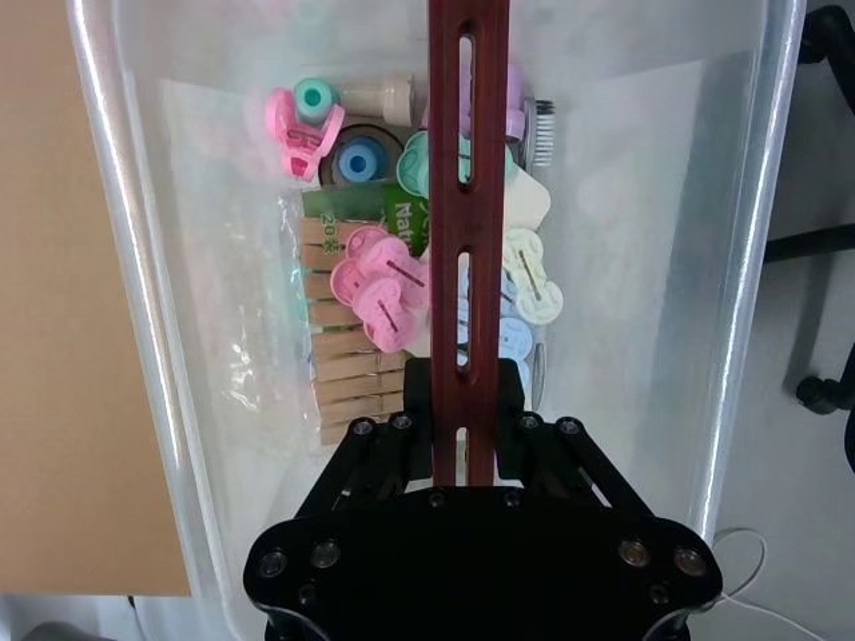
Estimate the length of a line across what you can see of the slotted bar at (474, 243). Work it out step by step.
True span ≈ 1.9 cm
Opposite edges: (432, 243), (501, 243)
Apparent span = 501 - 432 = 69 px
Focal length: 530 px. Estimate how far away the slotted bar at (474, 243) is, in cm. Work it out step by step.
Distance = focal length × true span / apparent span = 530 × 1.9 / 69 = 14.6 cm
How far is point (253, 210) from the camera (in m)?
0.281
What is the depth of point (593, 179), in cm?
28.4
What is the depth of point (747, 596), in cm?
112.9
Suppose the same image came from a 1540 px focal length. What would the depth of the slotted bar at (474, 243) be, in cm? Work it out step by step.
Distance = focal length × true span / apparent span = 1540 × 1.9 / 69 = 42.4 cm
